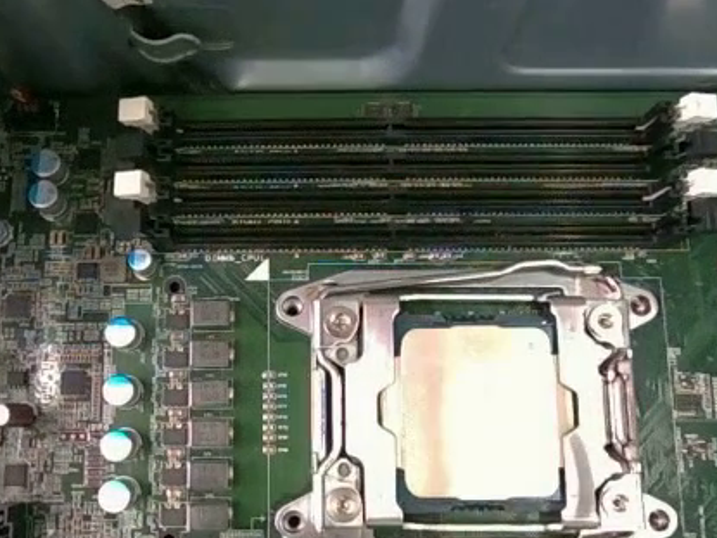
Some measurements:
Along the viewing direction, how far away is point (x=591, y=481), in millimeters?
175 millimeters.
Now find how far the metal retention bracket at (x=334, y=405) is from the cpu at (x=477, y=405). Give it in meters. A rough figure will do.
0.04 meters.
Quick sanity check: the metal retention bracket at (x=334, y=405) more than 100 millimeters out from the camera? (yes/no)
Yes.
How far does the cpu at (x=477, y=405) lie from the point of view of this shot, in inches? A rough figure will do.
7 inches.
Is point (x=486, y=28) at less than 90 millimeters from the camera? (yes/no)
No.
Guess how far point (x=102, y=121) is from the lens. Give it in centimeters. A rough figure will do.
19 centimeters.
